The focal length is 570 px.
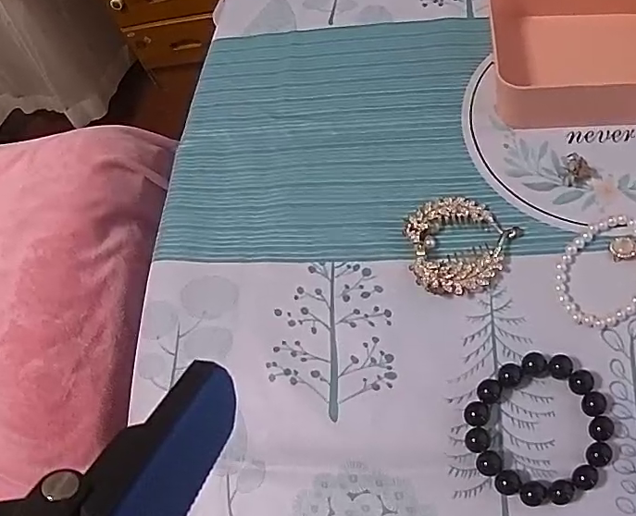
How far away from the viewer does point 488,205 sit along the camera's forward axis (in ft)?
1.24

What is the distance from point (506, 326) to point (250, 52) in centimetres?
34.2

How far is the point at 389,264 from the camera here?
0.38 metres

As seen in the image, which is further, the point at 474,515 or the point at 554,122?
the point at 554,122

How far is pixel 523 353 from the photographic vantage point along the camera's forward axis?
0.33 m

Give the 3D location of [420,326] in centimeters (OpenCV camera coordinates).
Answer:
(6.4, 4.4, 35.6)

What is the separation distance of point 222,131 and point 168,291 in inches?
5.65

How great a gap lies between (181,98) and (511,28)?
1.09 meters

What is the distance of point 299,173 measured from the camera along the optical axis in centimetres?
43.1

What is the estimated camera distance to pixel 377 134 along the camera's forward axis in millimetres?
428

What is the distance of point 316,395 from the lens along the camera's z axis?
357 mm

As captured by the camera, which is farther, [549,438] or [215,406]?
[549,438]

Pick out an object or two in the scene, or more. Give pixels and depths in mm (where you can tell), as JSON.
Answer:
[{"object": "dark bead bracelet", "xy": [537, 428]}, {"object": "pink box", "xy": [611, 52], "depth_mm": 402}]

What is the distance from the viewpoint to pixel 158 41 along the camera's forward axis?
4.298 ft

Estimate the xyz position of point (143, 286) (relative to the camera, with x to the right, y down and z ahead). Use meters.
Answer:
(-0.215, 0.037, 0.673)

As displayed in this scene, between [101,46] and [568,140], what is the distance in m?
1.32

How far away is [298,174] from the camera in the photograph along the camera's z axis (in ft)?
1.42
